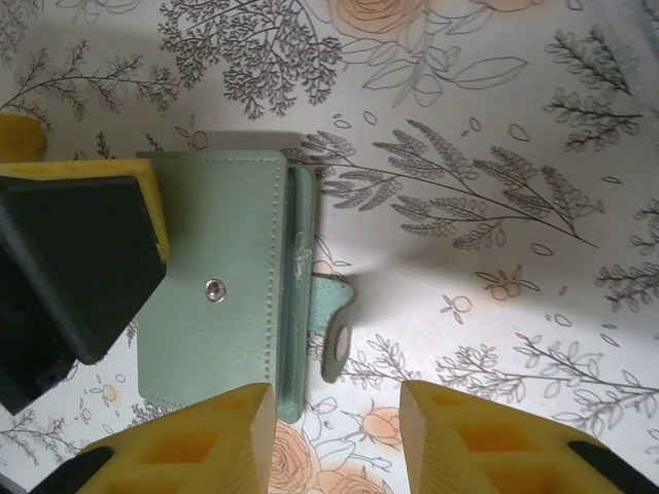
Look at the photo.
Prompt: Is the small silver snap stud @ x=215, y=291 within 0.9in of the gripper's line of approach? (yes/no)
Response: no

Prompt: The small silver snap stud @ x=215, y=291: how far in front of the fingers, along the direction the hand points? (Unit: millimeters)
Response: About 60mm.

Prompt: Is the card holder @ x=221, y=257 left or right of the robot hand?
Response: Left, no doubt.

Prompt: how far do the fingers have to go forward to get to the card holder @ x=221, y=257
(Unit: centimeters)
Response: Roughly 6.2cm ahead of the tips.

